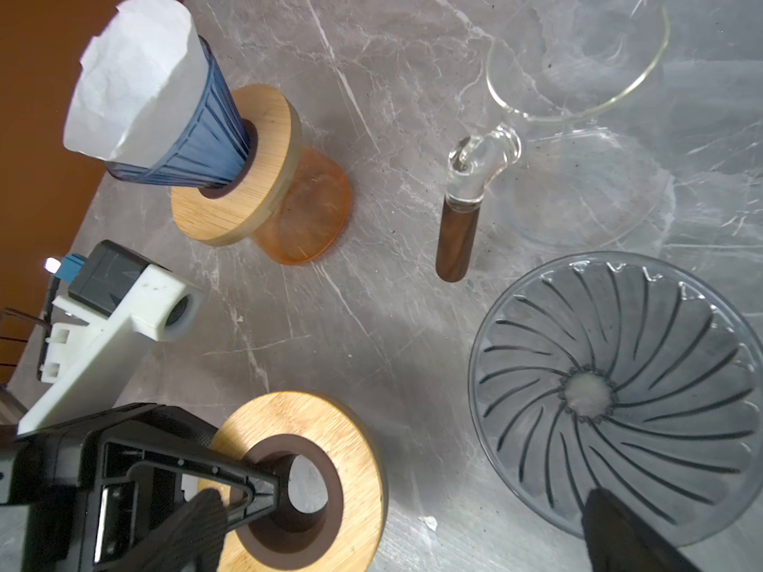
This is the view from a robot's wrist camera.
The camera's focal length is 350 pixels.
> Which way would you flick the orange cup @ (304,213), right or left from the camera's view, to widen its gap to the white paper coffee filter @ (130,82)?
right
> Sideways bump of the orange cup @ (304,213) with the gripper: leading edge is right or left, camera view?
left
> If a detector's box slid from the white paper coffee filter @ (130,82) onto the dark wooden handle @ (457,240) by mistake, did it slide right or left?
right
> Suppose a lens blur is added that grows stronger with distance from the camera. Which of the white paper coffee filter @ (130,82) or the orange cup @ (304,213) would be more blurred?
the orange cup
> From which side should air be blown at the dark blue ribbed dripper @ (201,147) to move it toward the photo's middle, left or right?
left
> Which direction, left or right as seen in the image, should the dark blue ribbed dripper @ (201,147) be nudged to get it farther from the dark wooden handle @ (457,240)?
left
